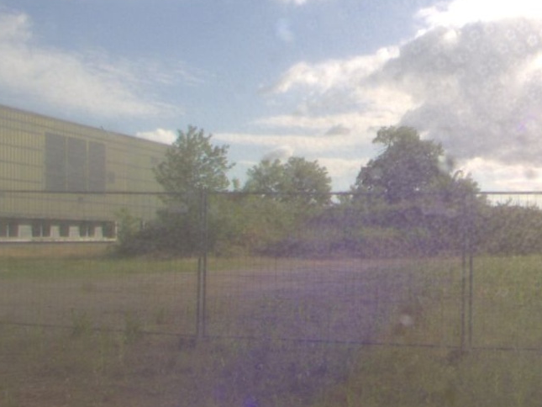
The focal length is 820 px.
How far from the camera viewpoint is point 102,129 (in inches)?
2895

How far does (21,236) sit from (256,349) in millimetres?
55094

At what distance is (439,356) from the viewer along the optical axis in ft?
31.6

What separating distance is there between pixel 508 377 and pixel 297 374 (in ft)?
7.08

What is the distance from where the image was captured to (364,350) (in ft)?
32.8

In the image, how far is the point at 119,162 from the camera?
76.1 meters

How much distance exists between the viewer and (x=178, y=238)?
52746 millimetres

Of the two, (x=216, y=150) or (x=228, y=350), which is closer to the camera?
(x=228, y=350)

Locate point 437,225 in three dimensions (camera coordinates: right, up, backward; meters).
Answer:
(12.90, -1.65, -62.35)

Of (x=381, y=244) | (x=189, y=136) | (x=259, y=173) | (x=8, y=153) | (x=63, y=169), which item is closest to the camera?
(x=189, y=136)

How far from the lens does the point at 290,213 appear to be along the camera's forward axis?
6780 cm

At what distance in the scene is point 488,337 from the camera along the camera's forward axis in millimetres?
10506

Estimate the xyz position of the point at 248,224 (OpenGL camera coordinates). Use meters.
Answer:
(-1.33, -1.40, -54.67)

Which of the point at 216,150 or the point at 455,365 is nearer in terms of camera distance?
the point at 455,365

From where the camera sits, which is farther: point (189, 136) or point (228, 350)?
point (189, 136)

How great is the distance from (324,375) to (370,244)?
4812cm

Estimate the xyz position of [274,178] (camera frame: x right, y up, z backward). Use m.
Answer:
(0.57, 2.13, -75.90)

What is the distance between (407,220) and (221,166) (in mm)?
17620

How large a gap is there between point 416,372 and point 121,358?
3210 mm

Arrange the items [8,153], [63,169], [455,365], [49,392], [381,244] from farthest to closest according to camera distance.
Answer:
[63,169], [8,153], [381,244], [455,365], [49,392]

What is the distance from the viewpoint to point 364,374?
8269mm

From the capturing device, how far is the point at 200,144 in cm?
5408

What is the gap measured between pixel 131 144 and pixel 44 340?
2696 inches
